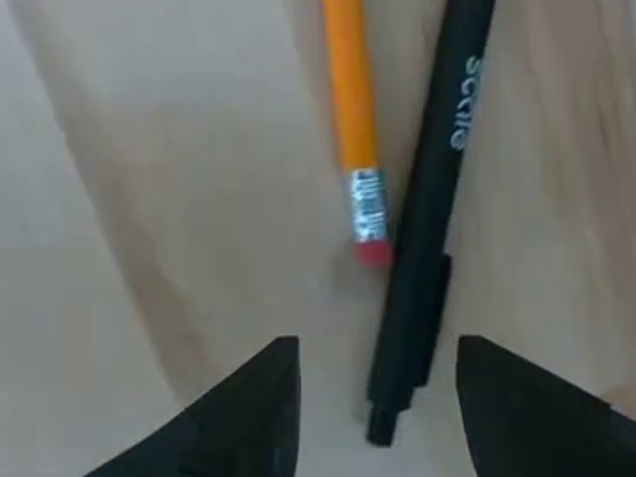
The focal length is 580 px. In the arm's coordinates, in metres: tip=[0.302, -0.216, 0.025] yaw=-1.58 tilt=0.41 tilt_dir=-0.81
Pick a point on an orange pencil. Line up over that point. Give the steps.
Orange pencil: pixel (350, 78)
Going straight down, the gripper lands at: (351, 343)
Gap right in the picture ≈ -0.003 m
Gap up in the picture ≈ 0.054 m
Picture right, in the arm's axes = (cos(yaw), sin(yaw)) = (cos(-1.58), sin(-1.58)) = (-0.009, -1.000)
Picture up, in the arm's axes = (-sin(yaw), cos(yaw)) = (1.000, -0.009)
Move = gap right * picture right + gap up * picture up = -0.003 * (-0.009, -1.000) + 0.054 * (1.000, -0.009) = (0.054, 0.003) m
Goal = tip + move = (0.302, -0.216) + (0.054, 0.003) = (0.356, -0.213) m
Distance to move = sqrt(0.054^2 + 0.003^2) = 0.054 m
Lined up before the move (within 0.02 m)? 0.054 >= 0.02, so no
